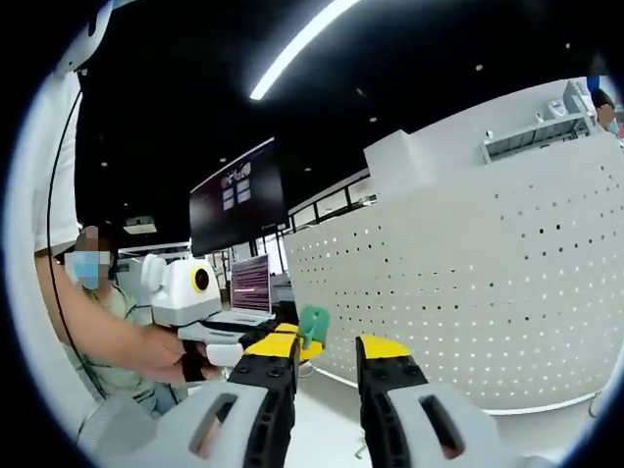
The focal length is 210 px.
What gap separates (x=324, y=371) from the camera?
1.493ft

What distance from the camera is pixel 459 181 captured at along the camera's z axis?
20.4cm

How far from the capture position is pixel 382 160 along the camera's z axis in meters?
2.79

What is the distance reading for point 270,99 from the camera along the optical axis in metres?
2.04

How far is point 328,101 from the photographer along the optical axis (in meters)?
2.18

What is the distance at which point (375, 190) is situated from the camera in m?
2.94

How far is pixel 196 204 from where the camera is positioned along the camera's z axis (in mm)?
916

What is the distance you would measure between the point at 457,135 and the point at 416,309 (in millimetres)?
2770

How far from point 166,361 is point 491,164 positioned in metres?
0.42

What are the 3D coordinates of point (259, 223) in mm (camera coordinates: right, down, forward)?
(-186, -39, 720)

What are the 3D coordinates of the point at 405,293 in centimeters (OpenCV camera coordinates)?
(13.8, 8.9, 27.7)

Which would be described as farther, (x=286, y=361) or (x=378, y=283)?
(x=378, y=283)

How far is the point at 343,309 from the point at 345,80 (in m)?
2.43

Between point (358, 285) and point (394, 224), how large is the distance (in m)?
0.13

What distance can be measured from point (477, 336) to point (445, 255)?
124mm

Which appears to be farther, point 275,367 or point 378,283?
point 378,283

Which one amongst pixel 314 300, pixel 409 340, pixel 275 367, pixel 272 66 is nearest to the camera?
pixel 275 367

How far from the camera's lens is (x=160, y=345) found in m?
0.14

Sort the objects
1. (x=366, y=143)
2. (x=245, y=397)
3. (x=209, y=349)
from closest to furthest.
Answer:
(x=245, y=397) → (x=209, y=349) → (x=366, y=143)

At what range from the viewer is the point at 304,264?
47.3cm

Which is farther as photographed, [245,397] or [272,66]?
[272,66]

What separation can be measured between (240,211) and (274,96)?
1.96m

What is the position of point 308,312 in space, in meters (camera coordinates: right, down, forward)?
(-0.003, 0.065, 0.163)
